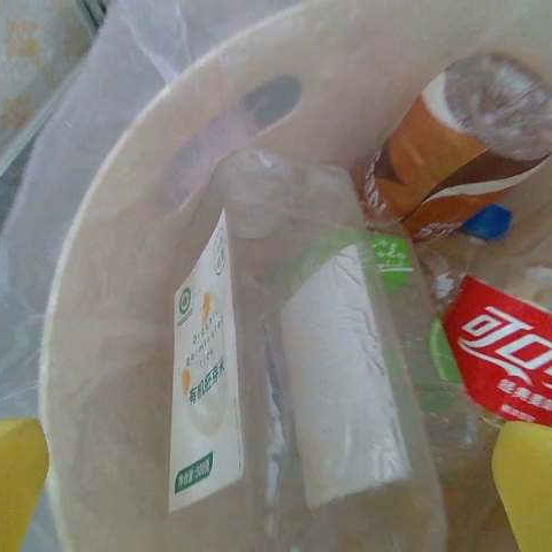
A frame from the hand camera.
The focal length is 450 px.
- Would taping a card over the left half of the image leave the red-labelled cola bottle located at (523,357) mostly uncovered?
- yes
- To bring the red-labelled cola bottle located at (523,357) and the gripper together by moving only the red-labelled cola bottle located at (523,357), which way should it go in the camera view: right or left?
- left
